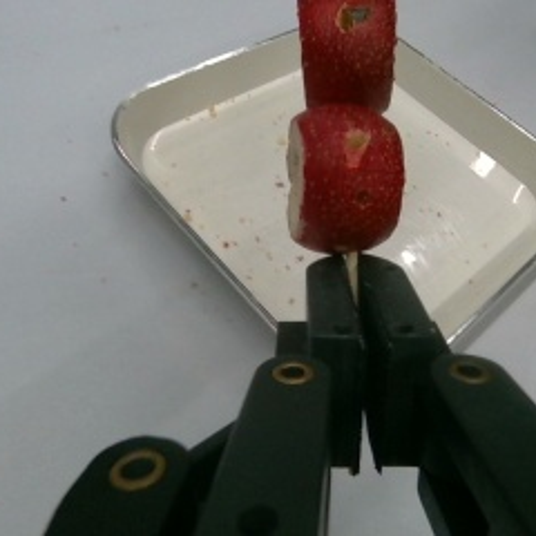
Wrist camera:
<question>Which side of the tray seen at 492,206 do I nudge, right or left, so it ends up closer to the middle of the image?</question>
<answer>Right</answer>
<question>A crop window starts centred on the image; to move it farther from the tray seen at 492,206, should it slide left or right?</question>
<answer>Left</answer>
